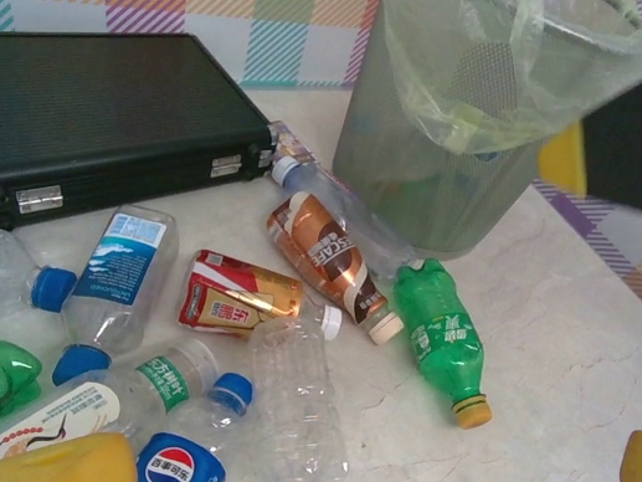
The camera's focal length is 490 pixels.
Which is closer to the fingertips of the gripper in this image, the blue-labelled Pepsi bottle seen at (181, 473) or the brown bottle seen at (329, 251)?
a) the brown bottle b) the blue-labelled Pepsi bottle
b)

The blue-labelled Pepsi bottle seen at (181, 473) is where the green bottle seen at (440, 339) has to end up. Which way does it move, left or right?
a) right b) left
b)

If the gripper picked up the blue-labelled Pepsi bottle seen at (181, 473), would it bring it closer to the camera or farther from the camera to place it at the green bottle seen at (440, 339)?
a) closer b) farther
b)

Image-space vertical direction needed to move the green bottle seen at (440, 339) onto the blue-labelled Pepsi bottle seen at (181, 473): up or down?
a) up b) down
b)

